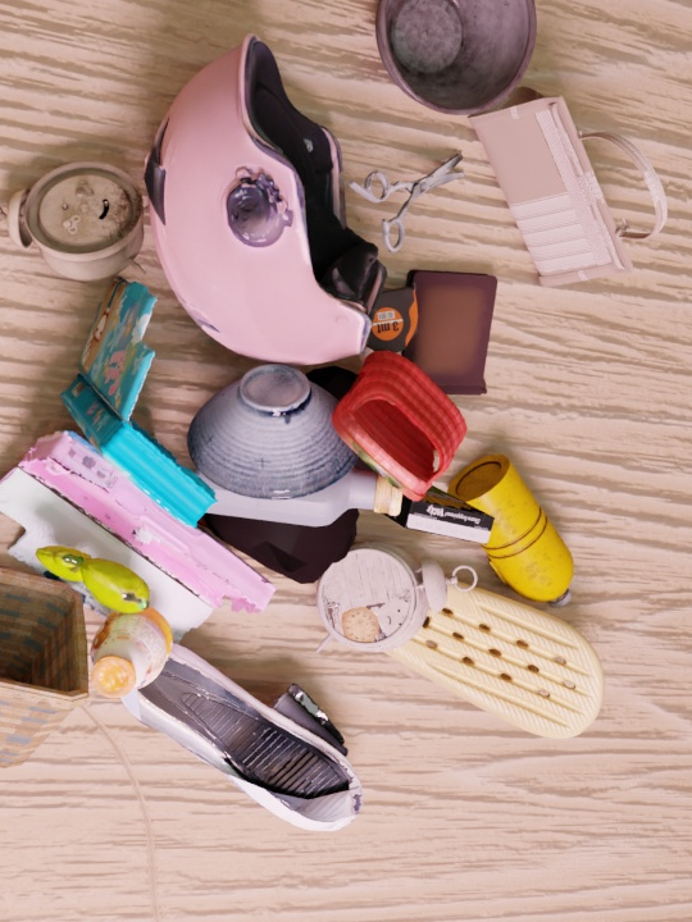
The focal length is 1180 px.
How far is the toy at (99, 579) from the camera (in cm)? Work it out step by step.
Edge pixels: (45, 546), (146, 609)
Actual size ~ 9.7 cm
Size in pixels = sqrt((146 - 45)**2 + (609 - 546)**2) = 119 px
Distance = focal length * actual size / size in pixels = 1180 * 9.7 / 119 = 96.2 cm
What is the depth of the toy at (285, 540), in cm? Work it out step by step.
Edge pixels: (355, 375), (229, 546)
Actual size ~ 18.4 cm
Size in pixels = sqrt((355 - 229)**2 + (546 - 375)**2) = 212 px
Distance = focal length * actual size / size in pixels = 1180 * 18.4 / 212 = 102.4 cm
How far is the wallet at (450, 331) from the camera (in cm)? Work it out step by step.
Edge pixels: (450, 271), (450, 395)
Actual size ~ 11.6 cm
Size in pixels = 395 - 271 = 124 px
Distance = focal length * actual size / size in pixels = 1180 * 11.6 / 124 = 110.4 cm
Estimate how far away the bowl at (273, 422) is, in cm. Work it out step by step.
Edge pixels: (190, 458), (358, 458)
Actual size ~ 12.9 cm
Size in pixels = 358 - 190 = 168 px
Distance = focal length * actual size / size in pixels = 1180 * 12.9 / 168 = 90.6 cm
